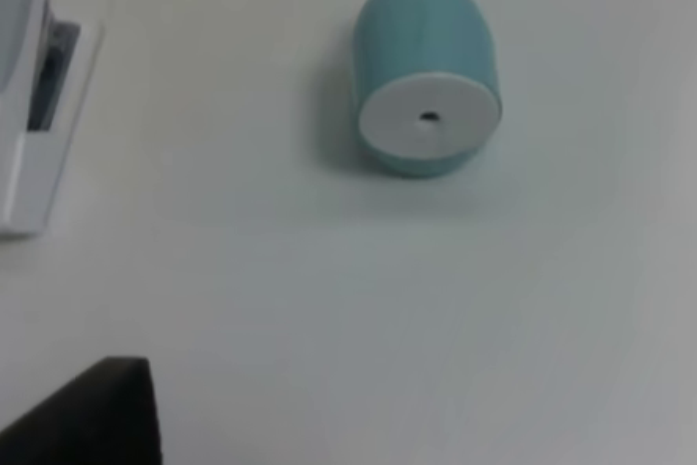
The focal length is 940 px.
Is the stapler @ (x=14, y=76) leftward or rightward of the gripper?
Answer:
left
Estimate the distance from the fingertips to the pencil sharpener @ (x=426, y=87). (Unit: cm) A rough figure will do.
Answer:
27 cm
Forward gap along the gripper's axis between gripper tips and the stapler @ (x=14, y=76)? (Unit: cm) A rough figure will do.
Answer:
27 cm
